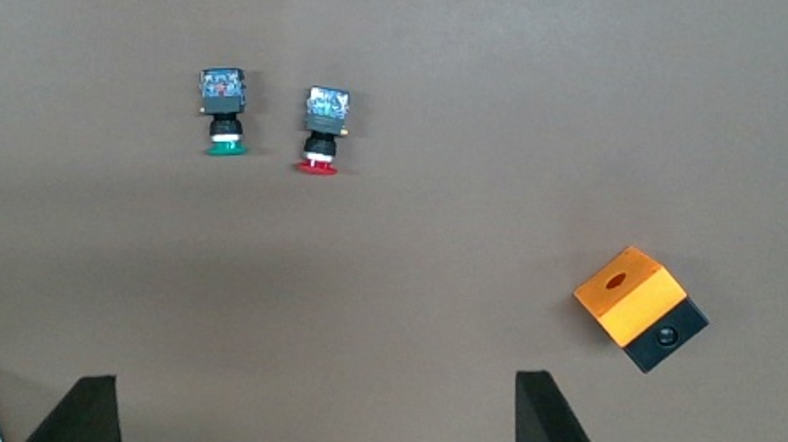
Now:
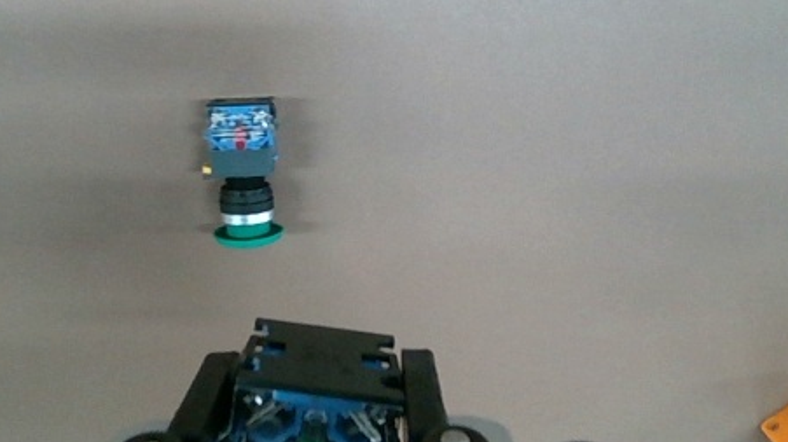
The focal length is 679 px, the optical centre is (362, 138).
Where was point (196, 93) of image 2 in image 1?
[196, 66]
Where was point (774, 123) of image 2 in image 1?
[555, 81]
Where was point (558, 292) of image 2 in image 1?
[425, 194]
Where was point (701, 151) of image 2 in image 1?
[509, 99]
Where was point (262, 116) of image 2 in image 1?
[234, 76]
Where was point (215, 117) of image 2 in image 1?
[207, 78]
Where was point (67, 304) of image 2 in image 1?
[117, 202]
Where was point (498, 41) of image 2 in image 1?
[376, 33]
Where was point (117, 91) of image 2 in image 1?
[152, 67]
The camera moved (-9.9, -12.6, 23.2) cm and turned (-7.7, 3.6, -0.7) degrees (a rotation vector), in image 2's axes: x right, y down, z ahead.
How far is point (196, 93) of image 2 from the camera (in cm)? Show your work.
Match in image 1: (196, 66)
Lens distortion: small
Corrected for the turn = (196, 66) rotated by (7.7, -3.6, 0.7) degrees = (147, -33)
Parallax in y = -33 − 93 = -126 px
Pixels from centre = -33 − 138 = -171 px
Depth = (focal length × move down − pixels from centre × move ahead) / parallax = (679 × (-12.6) − (-171) × 23.2) / (-126) = (-8555.4 − (-3967.2)) / (-126) = -4588.2 / (-126) = 36.4 cm
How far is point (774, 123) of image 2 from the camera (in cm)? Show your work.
Match in image 1: (555, 81)
Lens distortion: small
Corrected for the turn = (555, 81) rotated by (7.7, -3.6, 0.7) degrees = (514, -9)
Parallax in x = 514 − 774 = -260 px
Pixels from centre = 514 − 362 = 152 px
Depth = (focal length × move right − pixels from centre × move ahead) / parallax = (679 × (-9.9) − 152 × 23.2) / (-260) = (-6722.1 − 3526.4) / (-260) = -10248.5 / (-260) = 39.4 cm
